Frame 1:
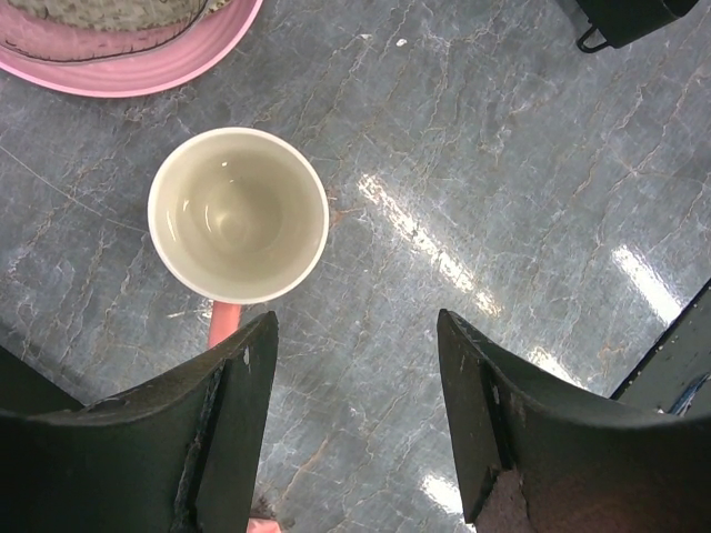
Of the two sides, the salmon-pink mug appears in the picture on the left.
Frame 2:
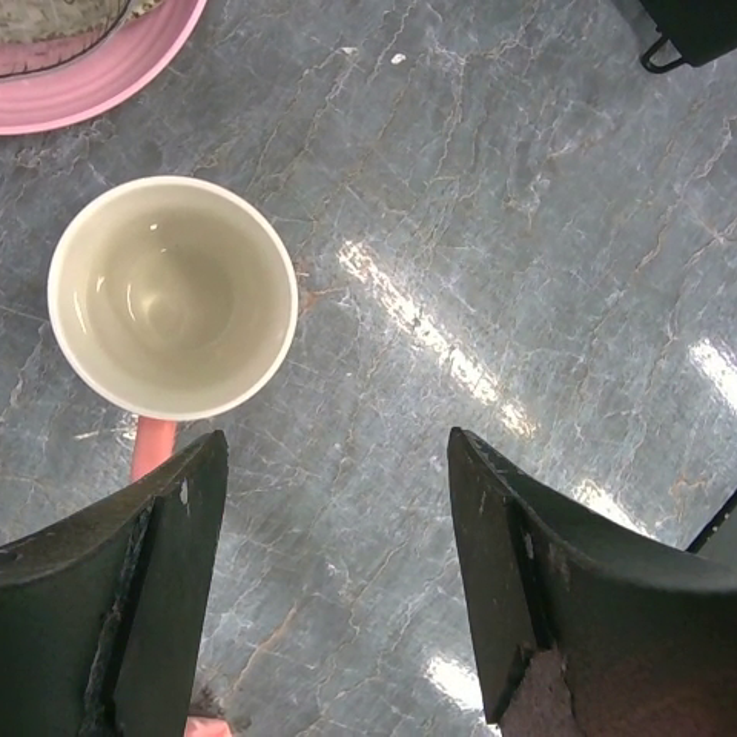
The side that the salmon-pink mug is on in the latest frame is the left.
